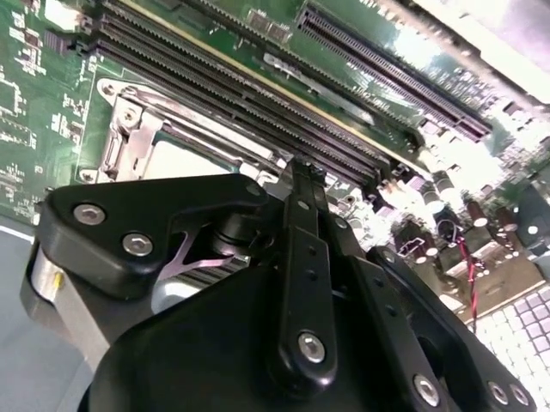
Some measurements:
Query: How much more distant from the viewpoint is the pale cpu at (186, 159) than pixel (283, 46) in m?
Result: The extra depth of the pale cpu at (186, 159) over pixel (283, 46) is 0.029 m.
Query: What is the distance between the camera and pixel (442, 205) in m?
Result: From where the picture was taken, pixel (442, 205) is about 0.166 m away.
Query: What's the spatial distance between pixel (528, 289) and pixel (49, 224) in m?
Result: The distance separating pixel (528, 289) and pixel (49, 224) is roughly 0.193 m.
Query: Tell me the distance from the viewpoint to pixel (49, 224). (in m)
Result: The picture puts pixel (49, 224) at a depth of 0.069 m.
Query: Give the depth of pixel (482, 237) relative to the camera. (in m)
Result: The picture puts pixel (482, 237) at a depth of 0.173 m.
